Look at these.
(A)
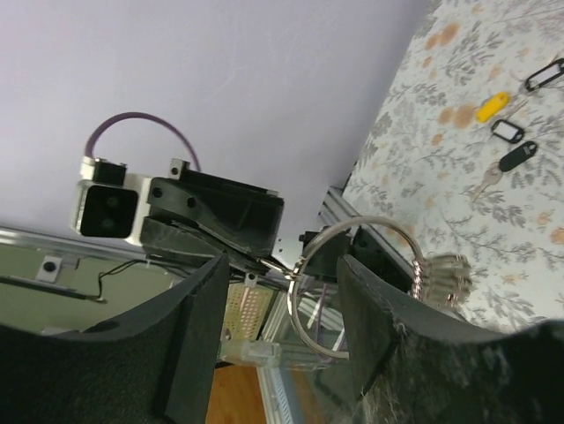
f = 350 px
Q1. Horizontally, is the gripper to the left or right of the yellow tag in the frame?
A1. Left

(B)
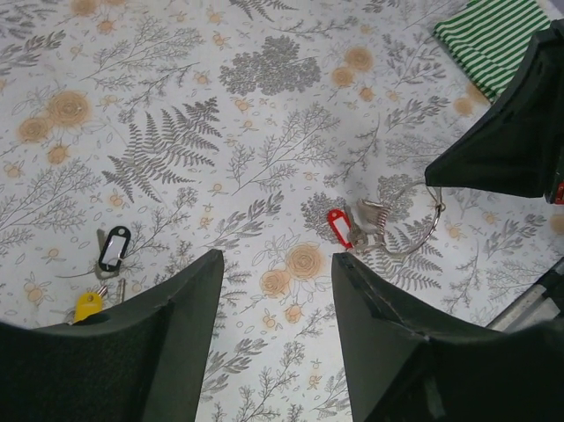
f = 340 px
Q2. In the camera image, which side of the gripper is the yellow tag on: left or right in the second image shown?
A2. Left

